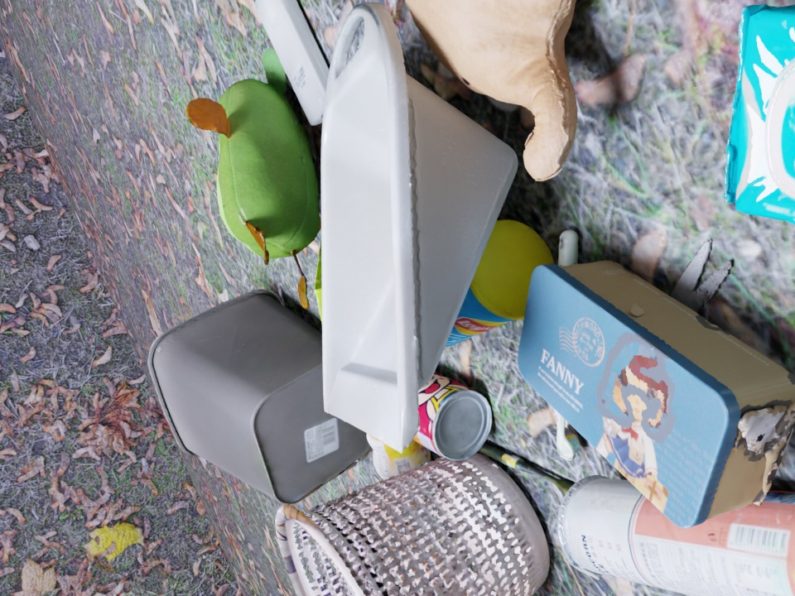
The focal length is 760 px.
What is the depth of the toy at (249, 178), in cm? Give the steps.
Opposite edges: (231, 86), (307, 308)
Real size ~ 22.8 cm
Apparent size = sqrt((307 - 231)**2 + (308 - 86)**2) = 235 px
Distance from the camera = focal length * real size / apparent size = 760 * 22.8 / 235 = 73.7 cm
